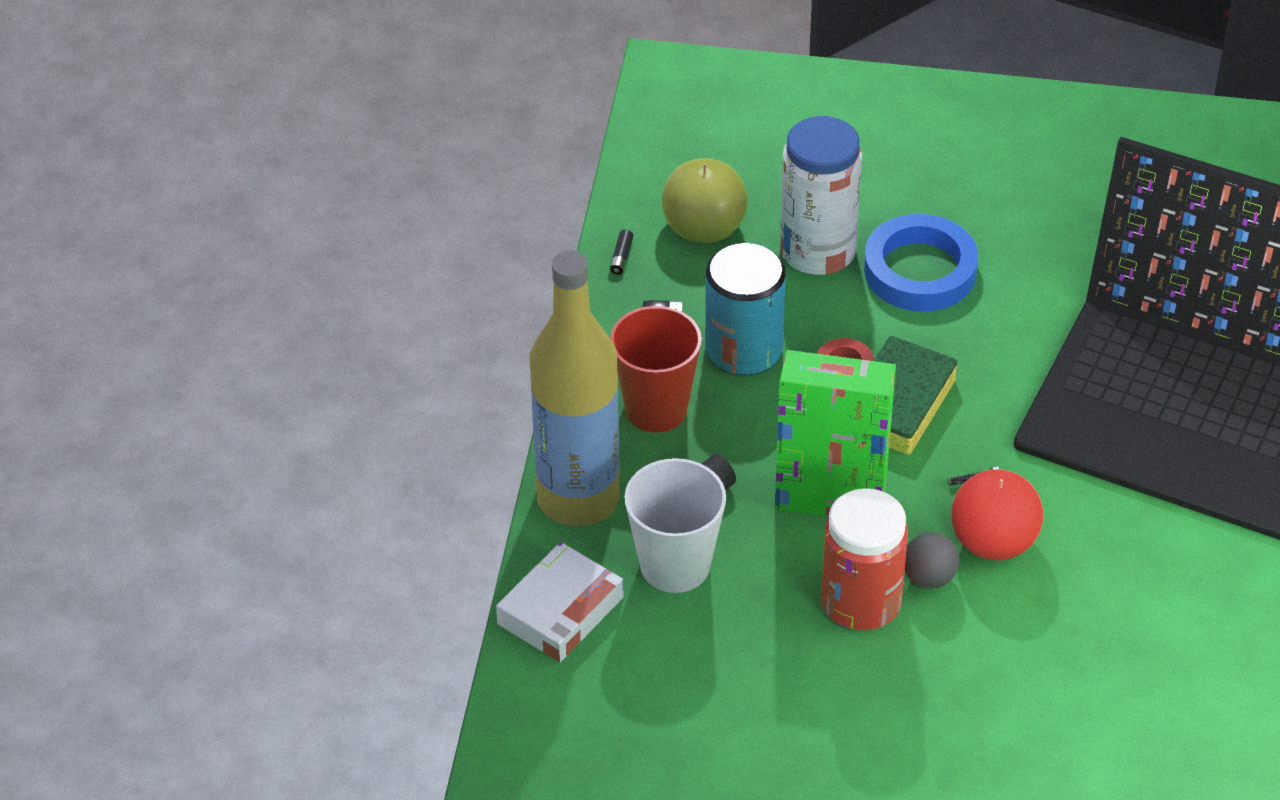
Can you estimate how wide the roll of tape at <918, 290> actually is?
The roll of tape at <918, 290> is approximately 0.11 meters in width.
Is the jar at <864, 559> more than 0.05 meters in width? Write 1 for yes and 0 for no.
1
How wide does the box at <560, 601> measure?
A grasp on the box at <560, 601> requires a jaw opening of about 0.10 meters.
